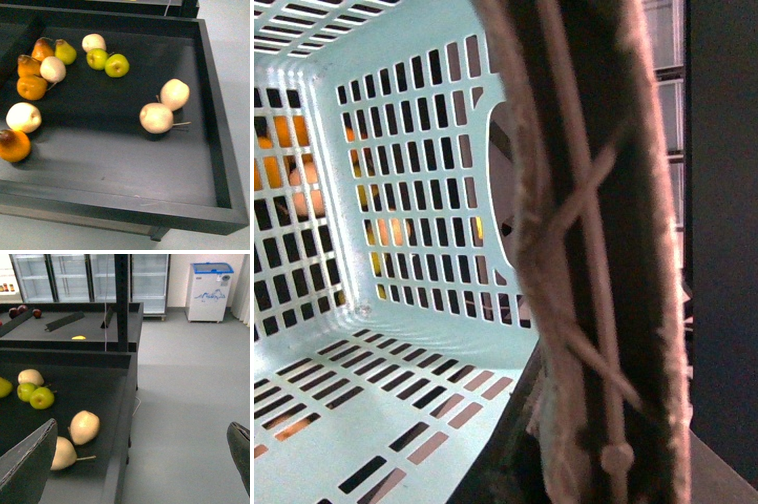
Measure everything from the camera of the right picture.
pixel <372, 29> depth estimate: 28.0 centimetres
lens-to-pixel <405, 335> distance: 34.4 centimetres
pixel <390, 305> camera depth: 36.2 centimetres
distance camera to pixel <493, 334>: 31.5 centimetres
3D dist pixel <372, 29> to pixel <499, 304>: 20.4 centimetres
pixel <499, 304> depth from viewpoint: 31.0 centimetres
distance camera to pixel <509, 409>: 7.7 centimetres
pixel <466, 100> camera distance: 27.4 centimetres
